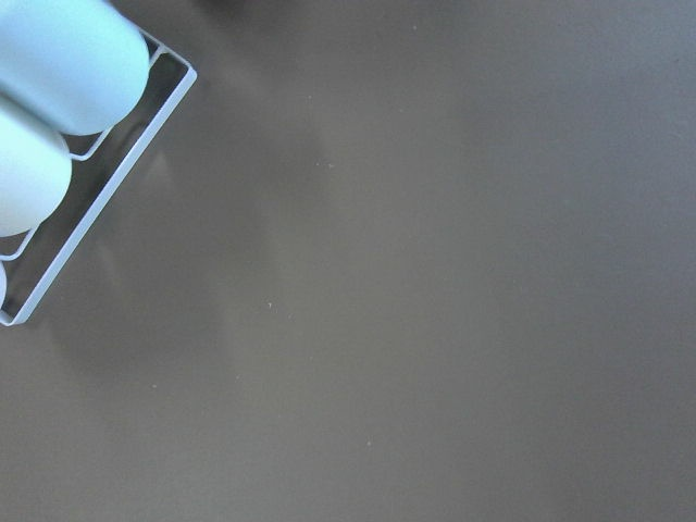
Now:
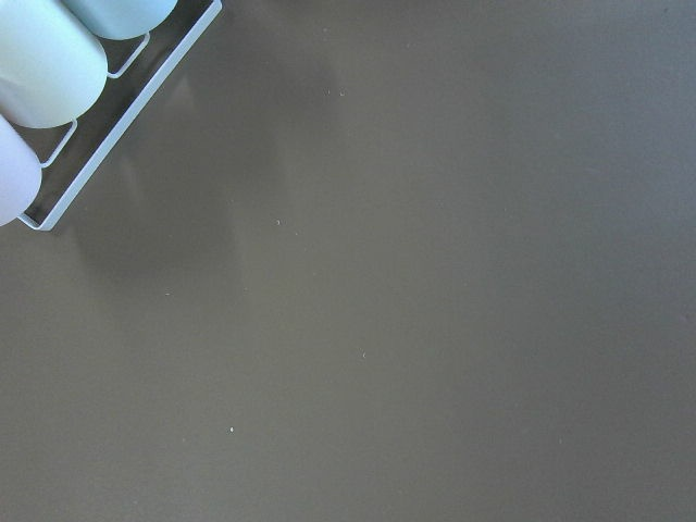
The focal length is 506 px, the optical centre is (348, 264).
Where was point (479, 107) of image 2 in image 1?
[478, 173]
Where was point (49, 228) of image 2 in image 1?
[23, 322]
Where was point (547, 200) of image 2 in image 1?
[555, 270]
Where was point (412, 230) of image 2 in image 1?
[412, 307]
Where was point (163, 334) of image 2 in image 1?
[150, 430]
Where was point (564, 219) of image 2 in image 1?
[575, 289]
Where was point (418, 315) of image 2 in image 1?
[422, 399]
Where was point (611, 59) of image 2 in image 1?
[619, 115]
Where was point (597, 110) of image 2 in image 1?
[606, 171]
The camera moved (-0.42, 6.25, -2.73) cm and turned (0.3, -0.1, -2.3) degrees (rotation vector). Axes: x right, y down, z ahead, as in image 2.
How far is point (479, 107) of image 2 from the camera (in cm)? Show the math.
In image 1: (478, 173)
Lens distortion: small
Without the rotation = (478, 173) rotated by (-0.3, 0.1, 2.3) degrees = (482, 181)
Shift in y = 181 - 107 = 74 px
Pixels from centre = 181 - 264 = -83 px
Depth = (focal length × move down - pixels from centre × move ahead) / shift = (506 × 6.25 - (-83) × (-2.73)) / 74 = (3162.5 - 226.59) / 74 = 2935.91 / 74 = 39.7 cm
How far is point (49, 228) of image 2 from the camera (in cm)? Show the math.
In image 1: (23, 322)
Lens distortion: small
Without the rotation = (23, 322) rotated by (-0.3, 0.1, 2.3) degrees = (22, 312)
Shift in y = 312 - 228 = 84 px
Pixels from centre = 312 - 264 = 48 px
Depth = (focal length × move down - pixels from centre × move ahead) / shift = (506 × 6.25 - 48 × (-2.73)) / 84 = (3162.5 - (-131.04)) / 84 = 3293.54 / 84 = 39.2 cm
